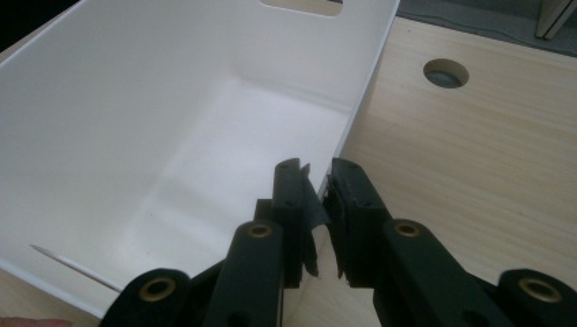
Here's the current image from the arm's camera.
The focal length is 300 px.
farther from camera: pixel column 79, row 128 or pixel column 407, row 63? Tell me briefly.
Pixel column 407, row 63 is further.
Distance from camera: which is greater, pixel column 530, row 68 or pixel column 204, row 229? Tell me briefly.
It would be pixel column 530, row 68.
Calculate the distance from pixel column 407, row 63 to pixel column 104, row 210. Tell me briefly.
About 347 millimeters, straight-line.
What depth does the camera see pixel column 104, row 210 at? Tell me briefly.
Roughly 237 millimeters from the viewpoint.
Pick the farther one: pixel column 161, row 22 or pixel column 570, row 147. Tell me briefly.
Pixel column 570, row 147 is the more distant one.
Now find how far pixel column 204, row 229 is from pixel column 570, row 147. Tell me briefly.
Straight line: 344 millimeters.
